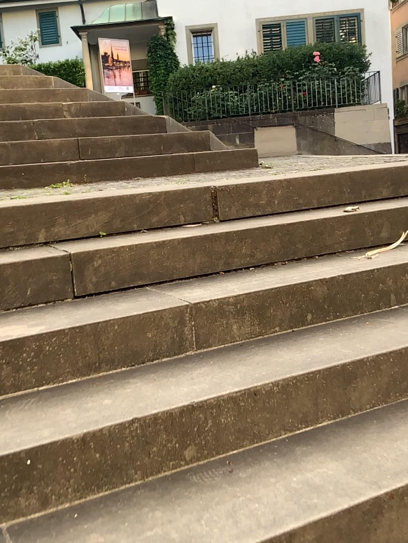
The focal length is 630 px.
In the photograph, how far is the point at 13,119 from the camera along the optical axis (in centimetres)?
435

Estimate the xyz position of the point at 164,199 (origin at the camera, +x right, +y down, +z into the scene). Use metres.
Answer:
(-0.16, -0.28, 2.46)

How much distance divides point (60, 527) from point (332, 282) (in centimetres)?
117

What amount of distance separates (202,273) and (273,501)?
3.31ft

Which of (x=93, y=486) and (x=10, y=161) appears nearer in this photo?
(x=93, y=486)

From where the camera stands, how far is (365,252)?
7.71 ft

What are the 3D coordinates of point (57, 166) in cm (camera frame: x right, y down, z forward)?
(-89, -64, 380)

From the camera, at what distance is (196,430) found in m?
1.49

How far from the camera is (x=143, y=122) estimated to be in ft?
15.3

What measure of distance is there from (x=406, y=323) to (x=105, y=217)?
3.63 ft

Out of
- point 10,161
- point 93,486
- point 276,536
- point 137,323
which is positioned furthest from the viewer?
point 10,161

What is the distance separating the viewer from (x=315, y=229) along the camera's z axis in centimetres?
244

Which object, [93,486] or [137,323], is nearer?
[93,486]

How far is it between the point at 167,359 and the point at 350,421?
1.68 ft

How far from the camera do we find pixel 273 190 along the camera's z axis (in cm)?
267

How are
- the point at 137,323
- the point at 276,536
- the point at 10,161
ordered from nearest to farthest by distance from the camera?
the point at 276,536
the point at 137,323
the point at 10,161

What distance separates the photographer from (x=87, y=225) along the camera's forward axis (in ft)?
7.44

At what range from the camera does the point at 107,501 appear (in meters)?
1.35

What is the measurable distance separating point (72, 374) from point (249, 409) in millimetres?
477

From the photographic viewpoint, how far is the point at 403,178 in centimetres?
290

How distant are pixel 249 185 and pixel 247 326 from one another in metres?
0.93

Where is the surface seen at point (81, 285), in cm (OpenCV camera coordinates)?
(-39, 4, 200)
